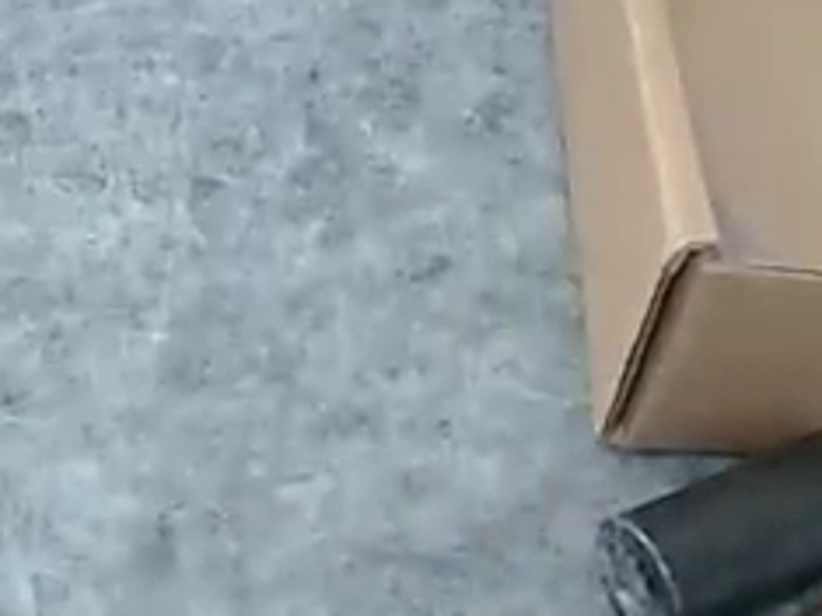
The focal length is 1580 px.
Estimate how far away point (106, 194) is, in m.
0.20
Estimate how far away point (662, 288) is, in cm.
17.6
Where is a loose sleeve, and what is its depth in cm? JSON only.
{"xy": [746, 526], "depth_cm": 17.8}
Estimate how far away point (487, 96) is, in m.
0.23
